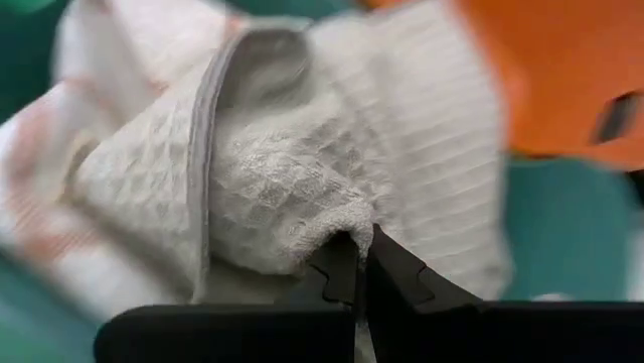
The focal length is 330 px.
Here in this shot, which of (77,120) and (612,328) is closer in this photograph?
(612,328)

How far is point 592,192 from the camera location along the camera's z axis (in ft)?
0.576

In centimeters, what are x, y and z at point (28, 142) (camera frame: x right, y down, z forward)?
(-9.7, -1.4, 10.6)

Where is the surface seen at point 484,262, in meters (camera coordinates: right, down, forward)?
(0.070, 0.034, 0.143)

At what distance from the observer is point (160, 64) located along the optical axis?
0.131m

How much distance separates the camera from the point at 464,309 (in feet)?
0.130

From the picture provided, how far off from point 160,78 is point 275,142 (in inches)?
2.67

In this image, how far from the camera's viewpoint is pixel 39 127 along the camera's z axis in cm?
10.8

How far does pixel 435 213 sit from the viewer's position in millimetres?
139

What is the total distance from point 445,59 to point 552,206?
0.359ft

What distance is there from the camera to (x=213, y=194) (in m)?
0.090

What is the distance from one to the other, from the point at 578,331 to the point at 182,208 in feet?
0.284

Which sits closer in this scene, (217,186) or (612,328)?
(612,328)

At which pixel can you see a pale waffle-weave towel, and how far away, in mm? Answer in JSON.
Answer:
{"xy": [292, 182], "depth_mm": 91}

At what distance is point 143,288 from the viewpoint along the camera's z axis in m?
0.102

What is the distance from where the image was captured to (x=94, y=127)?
11.6cm

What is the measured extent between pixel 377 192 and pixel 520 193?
138 mm

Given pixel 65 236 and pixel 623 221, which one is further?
pixel 623 221
